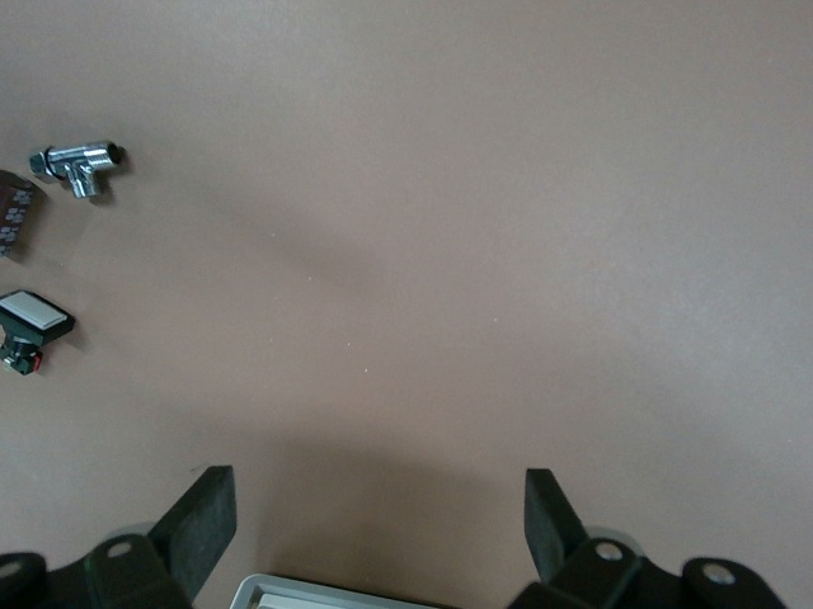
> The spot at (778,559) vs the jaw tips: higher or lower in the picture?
lower
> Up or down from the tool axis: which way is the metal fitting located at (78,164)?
up
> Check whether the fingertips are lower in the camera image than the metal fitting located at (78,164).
yes
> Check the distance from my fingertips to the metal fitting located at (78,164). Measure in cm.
33.9cm
